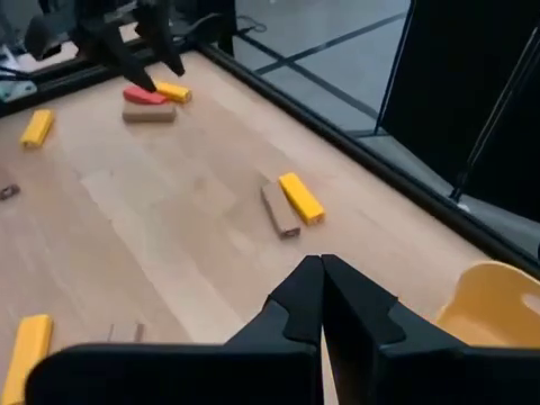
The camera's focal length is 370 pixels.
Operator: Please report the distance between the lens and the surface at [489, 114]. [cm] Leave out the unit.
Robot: 128.0
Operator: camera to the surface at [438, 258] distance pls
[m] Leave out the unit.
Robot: 0.388
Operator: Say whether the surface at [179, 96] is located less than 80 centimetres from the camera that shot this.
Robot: yes
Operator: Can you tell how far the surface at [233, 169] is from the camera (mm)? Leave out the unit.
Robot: 486
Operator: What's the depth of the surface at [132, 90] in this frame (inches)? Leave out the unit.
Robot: 23.1
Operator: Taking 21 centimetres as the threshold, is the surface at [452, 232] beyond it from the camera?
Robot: yes
